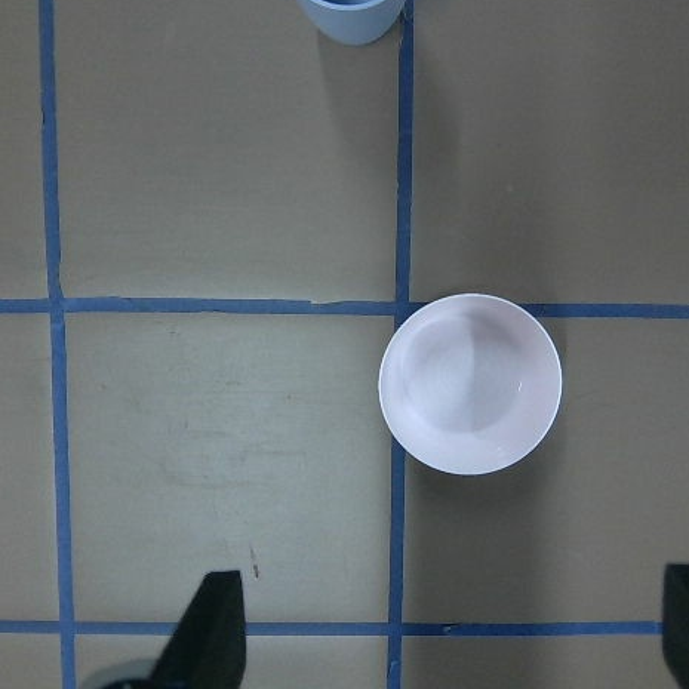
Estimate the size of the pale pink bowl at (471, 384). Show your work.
True span ≈ 12.1 cm
Opposite edges: (378, 384), (562, 384)
Span in pixels = 562 - 378 = 184 px
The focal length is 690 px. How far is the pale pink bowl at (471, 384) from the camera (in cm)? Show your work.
Distance = focal length × true span / span in pixels = 690 × 12.1 / 184 = 45.4 cm
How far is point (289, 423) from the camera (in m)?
0.49
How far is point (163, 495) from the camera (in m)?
0.50
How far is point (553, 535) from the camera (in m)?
0.51
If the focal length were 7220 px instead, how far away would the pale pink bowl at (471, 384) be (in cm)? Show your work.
Distance = focal length × true span / span in pixels = 7220 × 12.1 / 184 = 474.8 cm
